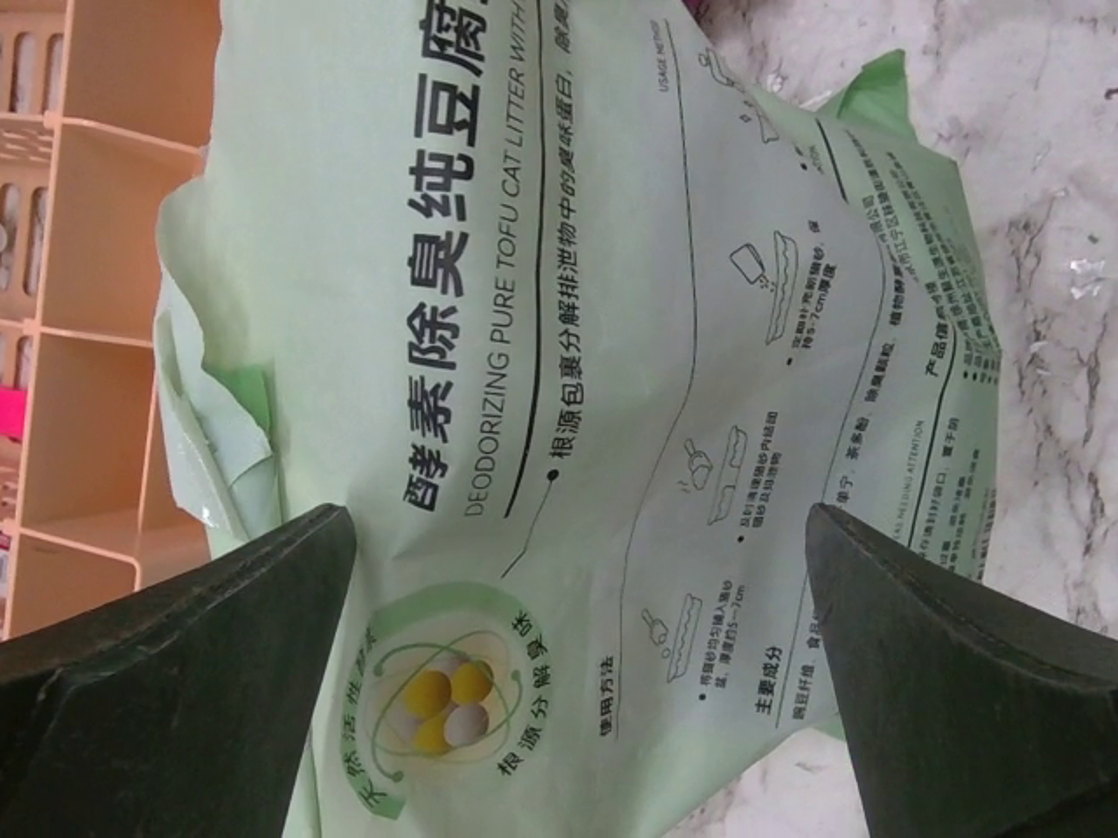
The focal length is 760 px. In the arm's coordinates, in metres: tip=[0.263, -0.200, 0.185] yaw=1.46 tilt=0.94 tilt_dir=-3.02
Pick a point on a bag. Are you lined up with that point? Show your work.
Bag: at (573, 315)
Going straight down, the gripper lands at: (599, 517)
Offset right in the image ~ 0.002 m
Offset up in the image ~ 0.040 m
Image right, in the arm's axes = (cos(yaw), sin(yaw)) = (cos(1.46), sin(1.46)) = (0.111, 0.994)
Image up, in the arm's axes = (-sin(yaw), cos(yaw)) = (-0.994, 0.111)
Move = offset right * image right + offset up * image up = 0.002 * (0.111, 0.994) + 0.040 * (-0.994, 0.111) = (-0.040, 0.006) m
Goal = tip + move = (0.263, -0.200) + (-0.040, 0.006) = (0.223, -0.194) m
Distance to move = sqrt((-0.040)**2 + 0.006**2) = 0.040 m
Lined up (within 0.02 m)? 0.040 >= 0.02, so no
